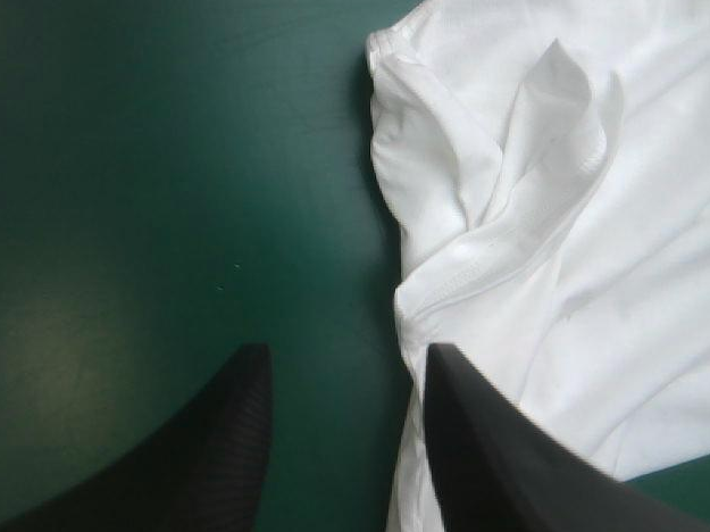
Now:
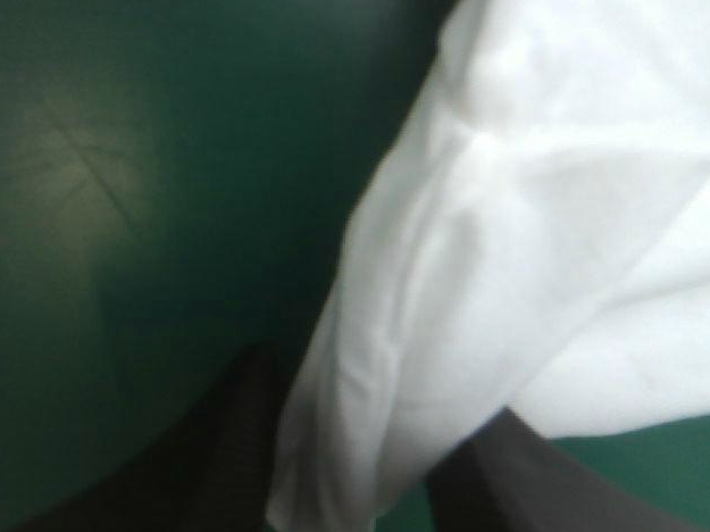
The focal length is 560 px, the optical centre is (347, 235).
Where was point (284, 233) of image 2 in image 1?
[359, 466]
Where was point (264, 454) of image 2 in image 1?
on the gripper
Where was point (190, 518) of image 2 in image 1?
on the gripper
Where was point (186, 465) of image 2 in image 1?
on the gripper
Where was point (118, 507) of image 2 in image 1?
on the gripper
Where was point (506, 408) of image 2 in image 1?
on the gripper
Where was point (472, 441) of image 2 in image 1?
on the gripper
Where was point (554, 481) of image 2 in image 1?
on the gripper
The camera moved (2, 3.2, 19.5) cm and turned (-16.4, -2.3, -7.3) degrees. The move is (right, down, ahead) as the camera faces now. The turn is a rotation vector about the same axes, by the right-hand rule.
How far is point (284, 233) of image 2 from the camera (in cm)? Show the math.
Same point in image 1: (359, 466)
Lens distortion: small
With the camera's turn undone = (359, 466) rotated by (16.4, 2.3, 7.3) degrees = (362, 296)
Parallax in x = 362 - 284 = 78 px
Pixels from centre = 362 - 347 = 15 px
Depth = (focal length * move right - pixels from centre * move ahead) / parallax = (560 * 2 - 15 * 19.5) / 78 = (1120 - 292.5) / 78 = 827.5 / 78 = 10.6 cm
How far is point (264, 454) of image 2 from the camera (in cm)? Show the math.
Same point in image 1: it moves with the camera, so can't triangulate
Depth: about 10.3 cm
